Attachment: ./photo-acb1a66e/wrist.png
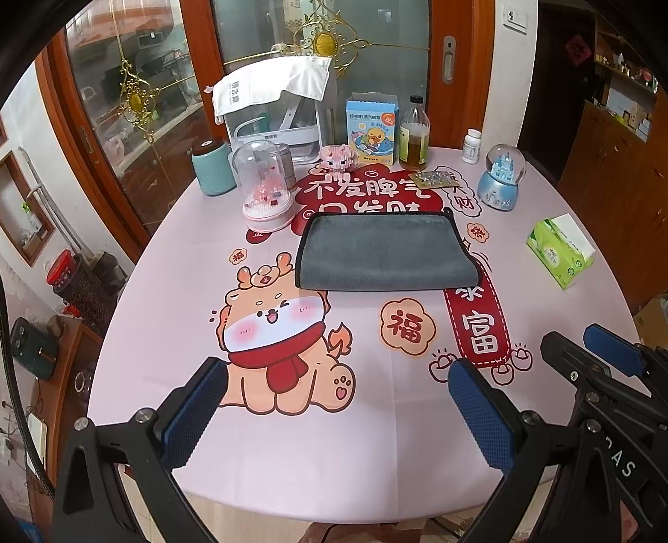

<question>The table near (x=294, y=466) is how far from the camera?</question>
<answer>249 mm</answer>
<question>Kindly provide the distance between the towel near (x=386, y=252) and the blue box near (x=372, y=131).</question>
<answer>357 mm</answer>
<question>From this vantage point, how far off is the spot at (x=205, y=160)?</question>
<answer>546 mm</answer>
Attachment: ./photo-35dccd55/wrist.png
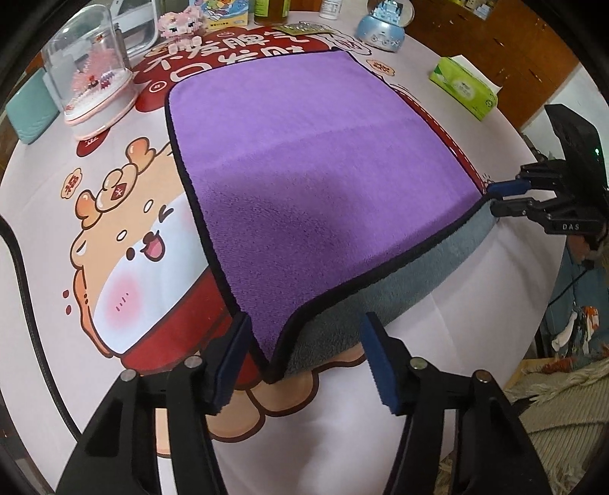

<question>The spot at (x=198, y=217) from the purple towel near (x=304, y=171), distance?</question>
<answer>89 mm</answer>
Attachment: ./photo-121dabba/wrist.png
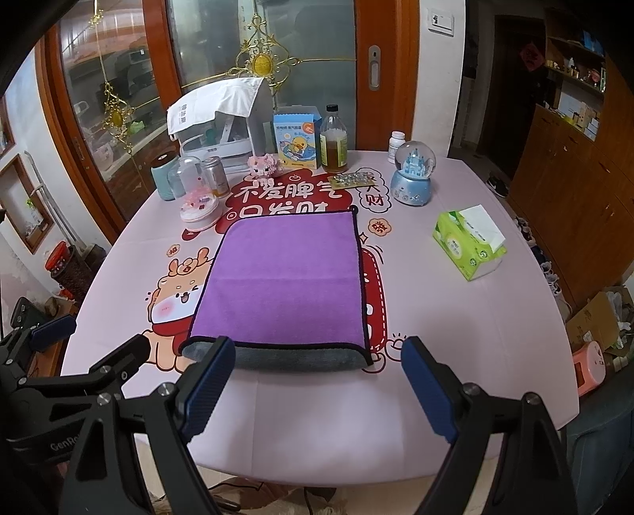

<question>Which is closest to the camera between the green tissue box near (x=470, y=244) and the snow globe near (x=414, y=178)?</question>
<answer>the green tissue box</answer>
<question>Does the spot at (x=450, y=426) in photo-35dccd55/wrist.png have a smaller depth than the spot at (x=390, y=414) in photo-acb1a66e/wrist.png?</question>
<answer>yes</answer>
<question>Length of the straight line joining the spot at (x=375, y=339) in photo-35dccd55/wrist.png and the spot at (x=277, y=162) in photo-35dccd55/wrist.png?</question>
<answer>149 mm</answer>
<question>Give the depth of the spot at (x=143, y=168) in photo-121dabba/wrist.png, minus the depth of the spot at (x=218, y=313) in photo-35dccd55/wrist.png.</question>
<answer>929 mm</answer>
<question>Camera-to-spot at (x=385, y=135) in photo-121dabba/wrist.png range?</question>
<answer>726 mm</answer>
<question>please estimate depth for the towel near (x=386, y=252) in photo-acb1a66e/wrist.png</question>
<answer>440 mm</answer>
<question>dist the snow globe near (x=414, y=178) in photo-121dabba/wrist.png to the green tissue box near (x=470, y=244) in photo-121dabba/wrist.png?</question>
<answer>209 mm</answer>
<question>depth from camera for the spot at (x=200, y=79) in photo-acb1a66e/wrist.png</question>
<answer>562 mm</answer>
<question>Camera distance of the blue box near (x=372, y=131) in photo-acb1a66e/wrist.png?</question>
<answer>592 mm</answer>
